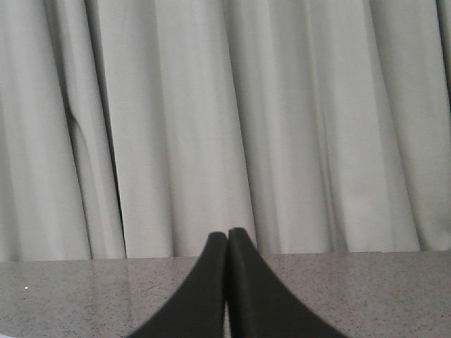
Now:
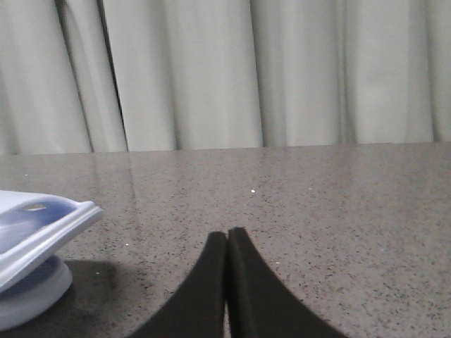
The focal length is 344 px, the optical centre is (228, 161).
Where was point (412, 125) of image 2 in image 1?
[398, 233]
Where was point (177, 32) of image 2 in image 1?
[178, 147]
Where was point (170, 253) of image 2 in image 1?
out of view
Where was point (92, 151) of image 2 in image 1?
[92, 258]
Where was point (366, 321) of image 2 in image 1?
out of view
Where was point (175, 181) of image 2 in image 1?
hidden
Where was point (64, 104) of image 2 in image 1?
[69, 213]
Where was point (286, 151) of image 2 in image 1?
[280, 259]
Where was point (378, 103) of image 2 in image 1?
[364, 212]
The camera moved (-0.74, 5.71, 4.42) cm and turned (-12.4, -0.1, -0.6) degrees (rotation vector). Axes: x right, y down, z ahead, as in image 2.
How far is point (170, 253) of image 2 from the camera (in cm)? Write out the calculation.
In image 1: out of view, so can't triangulate
Estimated depth: about 32.2 cm
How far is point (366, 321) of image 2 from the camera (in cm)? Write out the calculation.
In image 1: out of view, so can't triangulate
Estimated depth: about 22.7 cm
